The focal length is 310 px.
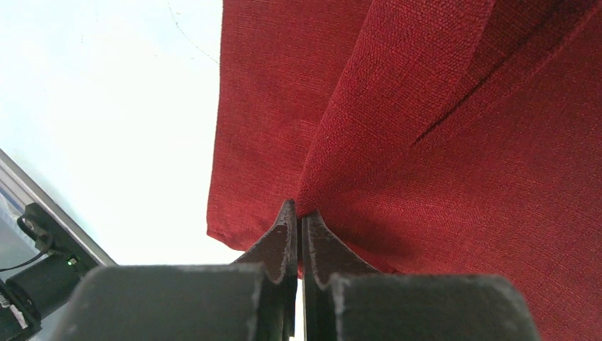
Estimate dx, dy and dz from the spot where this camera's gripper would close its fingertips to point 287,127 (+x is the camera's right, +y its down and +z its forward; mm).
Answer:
(-9, -44, 42)

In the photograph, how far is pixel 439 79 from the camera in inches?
4.55

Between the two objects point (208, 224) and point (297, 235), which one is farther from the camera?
point (208, 224)

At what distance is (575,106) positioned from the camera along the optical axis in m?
0.116

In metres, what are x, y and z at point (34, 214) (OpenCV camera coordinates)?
(-0.351, 0.058, 0.394)

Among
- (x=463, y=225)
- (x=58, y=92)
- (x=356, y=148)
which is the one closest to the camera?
(x=356, y=148)

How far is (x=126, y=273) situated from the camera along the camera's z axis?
0.033 metres

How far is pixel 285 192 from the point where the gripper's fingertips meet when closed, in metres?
0.061

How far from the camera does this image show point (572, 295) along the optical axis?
0.151m

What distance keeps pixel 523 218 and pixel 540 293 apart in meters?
0.048

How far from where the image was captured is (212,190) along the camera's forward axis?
0.779 feet

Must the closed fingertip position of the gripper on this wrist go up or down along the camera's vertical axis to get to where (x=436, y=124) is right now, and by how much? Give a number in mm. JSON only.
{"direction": "up", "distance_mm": 36}

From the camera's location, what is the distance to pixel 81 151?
30.9cm

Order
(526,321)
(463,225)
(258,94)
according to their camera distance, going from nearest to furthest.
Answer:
1. (526,321)
2. (463,225)
3. (258,94)

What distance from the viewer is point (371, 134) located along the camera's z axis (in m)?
0.130

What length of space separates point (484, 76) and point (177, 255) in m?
0.298

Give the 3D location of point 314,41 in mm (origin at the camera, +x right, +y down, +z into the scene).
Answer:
(6, -70, 164)

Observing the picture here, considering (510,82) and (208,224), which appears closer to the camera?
(510,82)

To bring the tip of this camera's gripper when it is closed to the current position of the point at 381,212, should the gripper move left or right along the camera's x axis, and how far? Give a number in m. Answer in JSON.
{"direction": "right", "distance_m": 0.042}

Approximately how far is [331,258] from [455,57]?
85mm

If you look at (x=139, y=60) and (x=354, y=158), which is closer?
(x=354, y=158)

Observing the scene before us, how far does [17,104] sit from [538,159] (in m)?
0.460

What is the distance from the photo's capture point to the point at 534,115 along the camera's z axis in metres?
0.121

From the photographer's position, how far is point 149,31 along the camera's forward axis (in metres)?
0.213

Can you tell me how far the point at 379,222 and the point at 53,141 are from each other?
1.162 feet

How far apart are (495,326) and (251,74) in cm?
18.2

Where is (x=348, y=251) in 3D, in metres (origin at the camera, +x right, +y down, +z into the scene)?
(0.013, 0.023, 0.086)
